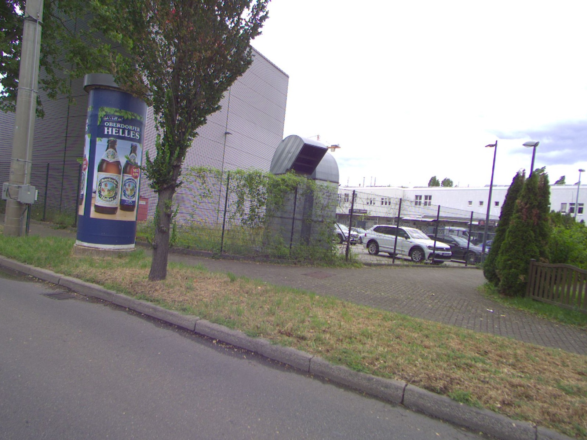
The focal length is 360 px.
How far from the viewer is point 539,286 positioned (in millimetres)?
9558

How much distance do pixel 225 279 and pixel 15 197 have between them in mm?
7251

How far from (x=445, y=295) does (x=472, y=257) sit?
12.0m

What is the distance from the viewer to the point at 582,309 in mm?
8806

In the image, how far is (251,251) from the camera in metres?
12.3

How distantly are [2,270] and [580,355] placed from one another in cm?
1073

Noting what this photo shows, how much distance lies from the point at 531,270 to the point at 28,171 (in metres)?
14.1

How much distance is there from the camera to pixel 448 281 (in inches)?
492

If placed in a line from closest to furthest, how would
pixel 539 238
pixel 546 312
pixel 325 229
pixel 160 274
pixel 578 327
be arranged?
pixel 160 274
pixel 578 327
pixel 546 312
pixel 539 238
pixel 325 229

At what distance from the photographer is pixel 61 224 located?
14.8 m

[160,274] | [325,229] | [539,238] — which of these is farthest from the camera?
[325,229]

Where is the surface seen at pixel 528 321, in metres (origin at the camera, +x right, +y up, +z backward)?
(4.69, -1.97, -7.51)

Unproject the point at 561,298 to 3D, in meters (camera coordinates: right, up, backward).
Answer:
(7.11, -2.02, -10.03)

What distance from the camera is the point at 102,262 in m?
7.84

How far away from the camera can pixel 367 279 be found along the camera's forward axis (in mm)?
10852

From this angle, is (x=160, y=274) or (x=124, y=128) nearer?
(x=160, y=274)

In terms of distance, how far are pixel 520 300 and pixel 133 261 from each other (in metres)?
9.56

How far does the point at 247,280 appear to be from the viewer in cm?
751

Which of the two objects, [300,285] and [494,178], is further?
[494,178]

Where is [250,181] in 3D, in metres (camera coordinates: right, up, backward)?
(-1.40, 1.18, -11.50)

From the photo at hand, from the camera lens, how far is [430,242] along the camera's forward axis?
17.3 metres

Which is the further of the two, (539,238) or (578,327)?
(539,238)

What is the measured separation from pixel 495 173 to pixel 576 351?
14517 mm
